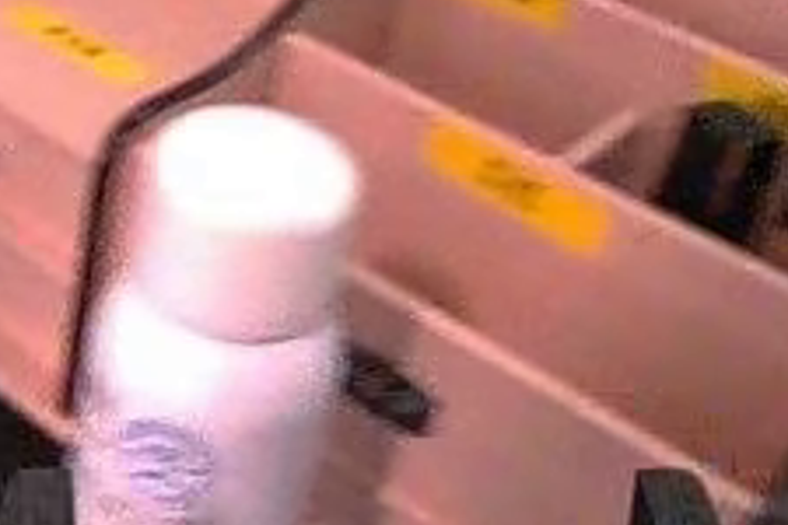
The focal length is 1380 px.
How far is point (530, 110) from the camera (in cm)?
39.7
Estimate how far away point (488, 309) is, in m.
0.350
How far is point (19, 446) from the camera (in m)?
0.361
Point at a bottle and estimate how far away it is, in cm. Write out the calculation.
Position in the image: (215, 348)
Edge pixels: (74, 451), (314, 478)
Span in the image = sqrt((314 - 74)^2 + (478 - 451)^2) = 242 px
Physical span ≈ 4.3 cm
Depth = focal length * physical span / span in the image = 1380 * 4.3 / 242 = 24.5 cm
